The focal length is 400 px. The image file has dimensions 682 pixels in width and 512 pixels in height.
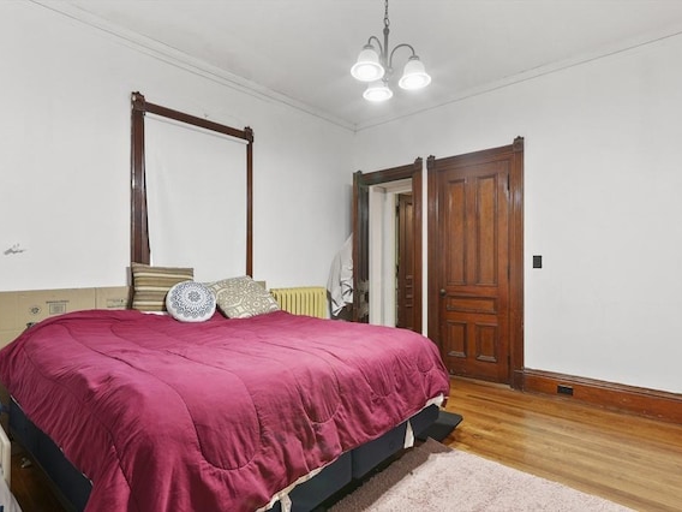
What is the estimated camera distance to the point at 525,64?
3388 millimetres

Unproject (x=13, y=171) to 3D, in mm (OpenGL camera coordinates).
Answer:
(-1991, 516, -2501)

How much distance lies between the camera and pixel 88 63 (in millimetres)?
2815

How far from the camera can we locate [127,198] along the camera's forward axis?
9.82 ft

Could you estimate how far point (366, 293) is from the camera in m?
4.78

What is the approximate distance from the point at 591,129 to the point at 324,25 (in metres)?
2.23

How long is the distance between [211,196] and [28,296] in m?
1.47

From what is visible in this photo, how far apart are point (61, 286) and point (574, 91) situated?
4.10 metres

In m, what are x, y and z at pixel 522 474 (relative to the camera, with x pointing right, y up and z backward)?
(0.92, -1.10, -2.01)

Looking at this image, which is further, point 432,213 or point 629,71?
point 432,213

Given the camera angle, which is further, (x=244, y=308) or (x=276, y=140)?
(x=276, y=140)

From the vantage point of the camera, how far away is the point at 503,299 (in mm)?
3598

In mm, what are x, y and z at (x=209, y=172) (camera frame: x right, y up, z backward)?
(-1121, 714, -3468)

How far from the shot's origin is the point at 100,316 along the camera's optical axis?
245 cm

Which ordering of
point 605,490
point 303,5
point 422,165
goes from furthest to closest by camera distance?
1. point 422,165
2. point 303,5
3. point 605,490

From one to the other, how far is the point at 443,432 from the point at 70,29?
11.8ft

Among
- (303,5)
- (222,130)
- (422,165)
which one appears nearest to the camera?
(303,5)

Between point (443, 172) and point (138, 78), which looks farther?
point (443, 172)

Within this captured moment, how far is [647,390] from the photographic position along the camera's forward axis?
2.87 m

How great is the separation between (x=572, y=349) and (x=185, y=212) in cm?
334

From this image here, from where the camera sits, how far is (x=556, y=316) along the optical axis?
10.9ft

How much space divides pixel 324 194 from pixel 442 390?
9.23 ft

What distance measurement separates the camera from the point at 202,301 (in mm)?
2831
